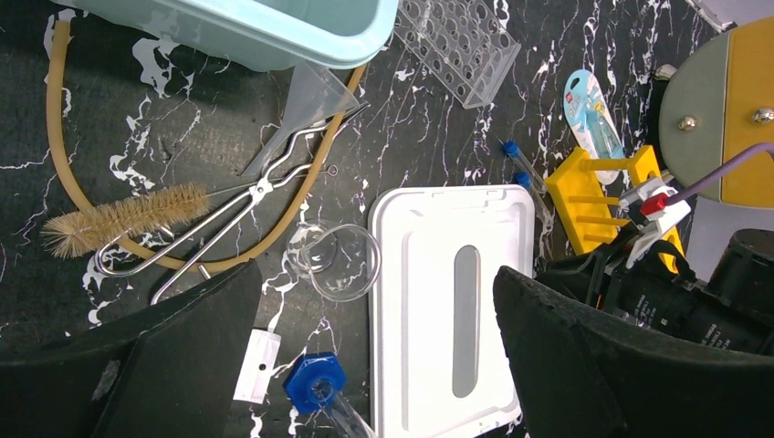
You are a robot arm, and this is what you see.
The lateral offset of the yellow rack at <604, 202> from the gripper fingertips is 27 cm to the right.
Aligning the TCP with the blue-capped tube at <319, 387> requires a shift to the left.
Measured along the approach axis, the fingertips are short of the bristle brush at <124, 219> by 8 cm.
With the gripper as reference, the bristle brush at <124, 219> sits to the left.
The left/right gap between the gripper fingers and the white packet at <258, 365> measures 10 cm to the left.
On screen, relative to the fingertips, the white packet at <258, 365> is lower.
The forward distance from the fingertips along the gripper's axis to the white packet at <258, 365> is 4 cm.
